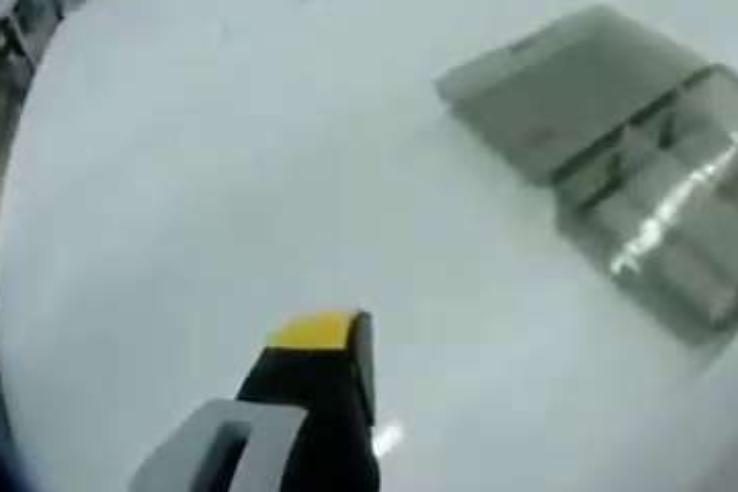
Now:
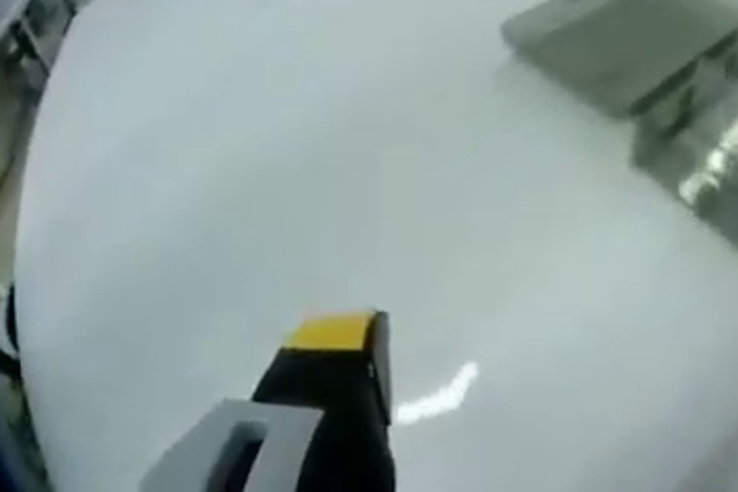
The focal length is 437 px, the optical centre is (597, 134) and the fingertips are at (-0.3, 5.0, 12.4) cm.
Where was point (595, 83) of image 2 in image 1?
[526, 143]
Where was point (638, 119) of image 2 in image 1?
[558, 187]
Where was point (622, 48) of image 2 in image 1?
[558, 105]
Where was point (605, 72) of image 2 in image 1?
[538, 130]
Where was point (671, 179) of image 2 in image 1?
[593, 247]
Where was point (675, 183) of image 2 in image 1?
[597, 251]
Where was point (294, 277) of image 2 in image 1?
[246, 311]
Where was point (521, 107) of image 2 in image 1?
[453, 164]
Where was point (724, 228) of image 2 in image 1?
[645, 300]
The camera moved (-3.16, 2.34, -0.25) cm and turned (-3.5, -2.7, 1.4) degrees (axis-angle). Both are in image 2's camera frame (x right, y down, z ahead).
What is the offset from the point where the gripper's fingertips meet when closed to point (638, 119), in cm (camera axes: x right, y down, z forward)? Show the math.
Same point in image 1: (558, 187)
Lens distortion: small
Without the rotation = (558, 187) rotated by (3.5, 2.7, -1.4) degrees = (580, 161)
Shift in x = 580 - 638 = -58 px
Pixels from centre = 580 - 597 = -17 px
Depth = (focal length · move right - pixels from centre · move ahead) / shift = (437 · (-3.16) - (-17) · (-0.25)) / (-58) = (-1380.92 - 4.25) / (-58) = -1385.17 / (-58) = 23.9 cm
Right of the camera = (x - centre x) · depth / focal length = (638 - 597) · 23.9 / 437 = 2.2 cm
Down from the camera = (y - centre y) · depth / focal length = (119 - 134) · 23.9 / 437 = -0.8 cm
From the fingertips = (right, down, depth) - fingertips = (2.2, -0.8, 23.9) - (-0.3, 5.0, 12.4) = (2.5, -5.8, 11.5) cm
Between the fingers? no
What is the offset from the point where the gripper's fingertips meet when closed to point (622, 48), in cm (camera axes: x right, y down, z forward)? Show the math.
Same point in image 1: (558, 105)
Lens distortion: small
Without the rotation = (558, 105) rotated by (3.5, 2.7, -1.4) degrees = (577, 79)
Shift in x = 577 - 622 = -45 px
Pixels from centre = 577 - 597 = -20 px
Depth = (focal length · move right - pixels from centre · move ahead) / shift = (437 · (-3.16) - (-20) · (-0.25)) / (-45) = (-1380.92 - 5) / (-45) = -1385.92 / (-45) = 30.8 cm
Right of the camera = (x - centre x) · depth / focal length = (622 - 597) · 30.8 / 437 = 1.8 cm
Down from the camera = (y - centre y) · depth / focal length = (48 - 134) · 30.8 / 437 = -6.1 cm
From the fingertips = (right, down, depth) - fingertips = (1.8, -6.1, 30.8) - (-0.3, 5.0, 12.4) = (2.1, -11.1, 18.4) cm
Between the fingers? no
